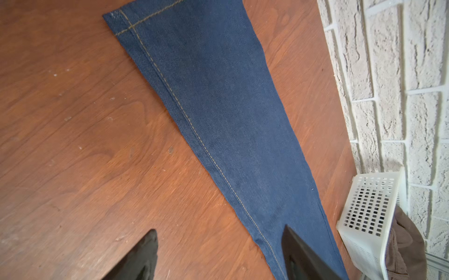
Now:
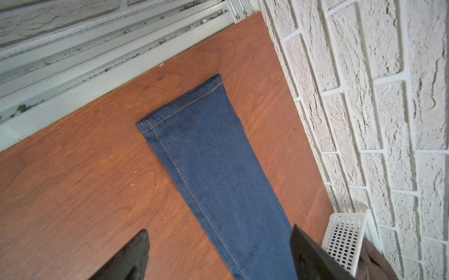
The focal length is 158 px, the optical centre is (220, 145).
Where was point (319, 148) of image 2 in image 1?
[350, 97]
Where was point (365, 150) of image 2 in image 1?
[416, 91]
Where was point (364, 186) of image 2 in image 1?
[402, 140]
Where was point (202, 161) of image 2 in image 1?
[211, 95]
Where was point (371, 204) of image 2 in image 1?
[406, 160]
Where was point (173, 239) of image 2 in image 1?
[179, 197]
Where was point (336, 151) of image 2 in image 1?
[373, 97]
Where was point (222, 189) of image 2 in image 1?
[239, 137]
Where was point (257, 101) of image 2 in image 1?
[281, 22]
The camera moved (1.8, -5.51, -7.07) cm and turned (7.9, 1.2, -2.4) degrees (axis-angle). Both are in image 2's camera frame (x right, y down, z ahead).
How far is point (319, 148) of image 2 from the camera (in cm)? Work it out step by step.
Match in image 1: (350, 97)
Lens distortion: small
Without the rotation = (350, 97) rotated by (-7.9, -1.2, 2.4) degrees = (342, 126)
Parallax in x = 342 - 319 = 23 px
Pixels from centre = 342 - 220 = 122 px
Depth = (focal length * move right - pixels from centre * move ahead) / parallax = (158 * 1.8 - 122 * (-7.07)) / 23 = (284.4 - (-862.54)) / 23 = 1146.94 / 23 = 49.9 cm
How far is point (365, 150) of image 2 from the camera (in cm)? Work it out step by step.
Match in image 1: (416, 91)
Lens distortion: small
Without the rotation = (416, 91) rotated by (-7.9, -1.2, 2.4) degrees = (403, 123)
Parallax in x = 403 - 365 = 38 px
Pixels from centre = 403 - 220 = 183 px
Depth = (focal length * move right - pixels from centre * move ahead) / parallax = (158 * 1.8 - 183 * (-7.07)) / 38 = (284.4 - (-1293.81)) / 38 = 1578.21 / 38 = 41.5 cm
